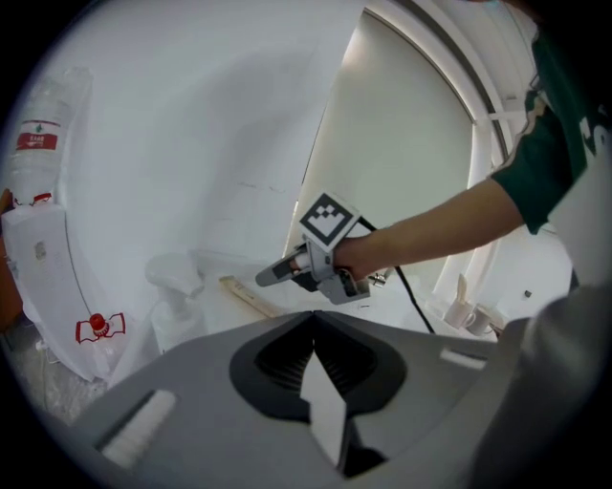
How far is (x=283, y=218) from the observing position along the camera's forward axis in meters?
0.37

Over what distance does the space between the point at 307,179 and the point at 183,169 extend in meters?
0.39

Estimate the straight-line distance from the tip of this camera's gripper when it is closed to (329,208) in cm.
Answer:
12.0

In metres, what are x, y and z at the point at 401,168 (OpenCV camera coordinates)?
(0.477, -0.386, 0.612)

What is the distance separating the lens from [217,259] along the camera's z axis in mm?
320

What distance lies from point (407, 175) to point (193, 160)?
35.64 inches

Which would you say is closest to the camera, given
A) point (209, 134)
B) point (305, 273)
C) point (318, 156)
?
point (305, 273)

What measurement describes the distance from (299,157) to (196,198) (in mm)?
280

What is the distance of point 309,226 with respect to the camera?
18.1 centimetres

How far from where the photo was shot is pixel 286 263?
21.1 centimetres

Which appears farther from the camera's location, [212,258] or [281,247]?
[281,247]

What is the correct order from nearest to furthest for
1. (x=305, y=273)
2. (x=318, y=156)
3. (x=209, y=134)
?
(x=305, y=273) → (x=209, y=134) → (x=318, y=156)

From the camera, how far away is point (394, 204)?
65.7 cm

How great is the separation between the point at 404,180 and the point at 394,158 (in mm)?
132

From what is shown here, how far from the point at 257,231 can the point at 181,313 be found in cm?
24.8

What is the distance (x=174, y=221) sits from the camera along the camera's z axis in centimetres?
29.1

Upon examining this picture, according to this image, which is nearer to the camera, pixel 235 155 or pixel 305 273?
pixel 305 273

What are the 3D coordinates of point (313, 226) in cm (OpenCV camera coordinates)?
(0.7, -2.1, 18.0)

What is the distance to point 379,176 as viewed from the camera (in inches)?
23.11

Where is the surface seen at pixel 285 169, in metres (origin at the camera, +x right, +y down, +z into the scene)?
(-0.056, -0.188, 0.338)

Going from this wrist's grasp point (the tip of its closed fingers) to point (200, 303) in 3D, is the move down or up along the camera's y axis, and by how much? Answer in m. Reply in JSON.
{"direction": "down", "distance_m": 0.062}

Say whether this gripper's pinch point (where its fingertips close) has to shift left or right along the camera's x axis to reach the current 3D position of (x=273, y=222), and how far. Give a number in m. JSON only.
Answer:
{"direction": "left", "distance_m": 0.095}

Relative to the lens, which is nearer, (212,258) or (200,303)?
(200,303)

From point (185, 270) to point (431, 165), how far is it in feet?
4.14

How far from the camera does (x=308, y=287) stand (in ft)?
0.82

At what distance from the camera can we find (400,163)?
602 mm

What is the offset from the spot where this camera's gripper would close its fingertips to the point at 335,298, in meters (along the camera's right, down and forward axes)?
(0.033, 0.028, 0.095)
